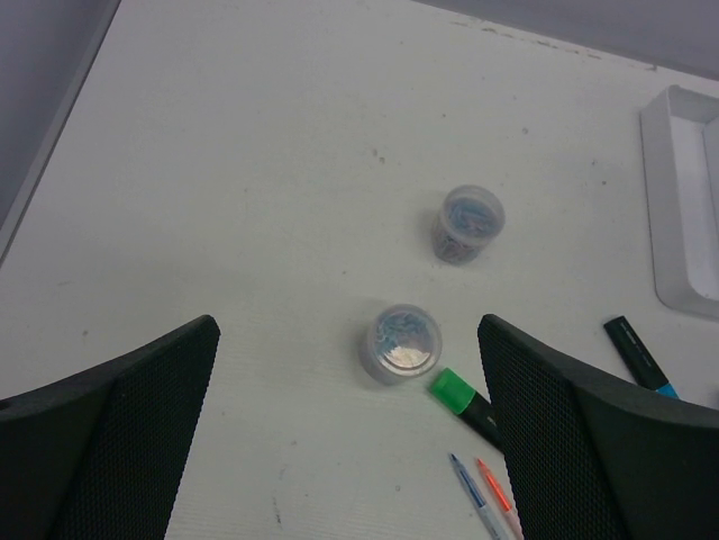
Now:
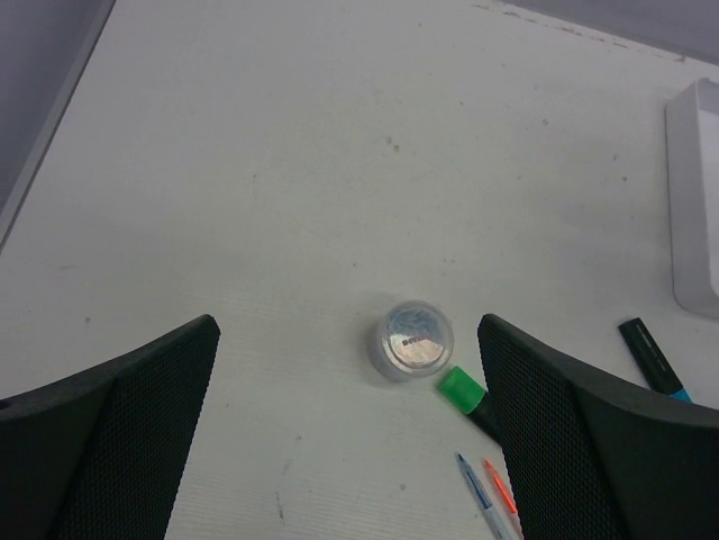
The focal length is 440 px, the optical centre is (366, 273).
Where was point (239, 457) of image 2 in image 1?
[236, 463]
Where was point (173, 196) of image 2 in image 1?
[167, 211]
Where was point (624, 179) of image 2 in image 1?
[603, 183]
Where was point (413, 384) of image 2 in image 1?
[405, 386]
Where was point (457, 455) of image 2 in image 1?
[450, 455]
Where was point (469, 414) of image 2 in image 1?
[460, 414]
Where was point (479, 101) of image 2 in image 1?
[460, 113]
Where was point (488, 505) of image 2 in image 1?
[482, 503]
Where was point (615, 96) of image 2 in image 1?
[591, 104]
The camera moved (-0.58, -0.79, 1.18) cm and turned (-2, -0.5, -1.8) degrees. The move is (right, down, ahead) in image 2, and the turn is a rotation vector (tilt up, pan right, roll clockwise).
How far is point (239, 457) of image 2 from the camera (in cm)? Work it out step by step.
In image 1: (236, 463)
Lens distortion: small
Without the rotation = (236, 463) rotated by (2, 0.5, 1.8) degrees = (236, 441)
Parallax in y = 441 - 457 = -16 px
Pixels from centre = 441 - 273 = 168 px
Depth = (focal length × move down - pixels from centre × move ahead) / parallax = (440 × (-0.79) - 168 × 1.18) / (-16) = (-347.6 - 198.24) / (-16) = -545.84 / (-16) = 34.1 cm
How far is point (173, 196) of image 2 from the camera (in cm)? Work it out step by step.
In image 1: (167, 211)
Lens distortion: small
Without the rotation = (167, 211) rotated by (2, 0.5, 1.8) degrees = (173, 189)
Parallax in y = 189 - 196 = -7 px, too small to triangulate
Estimated depth ≈ 38.8 cm
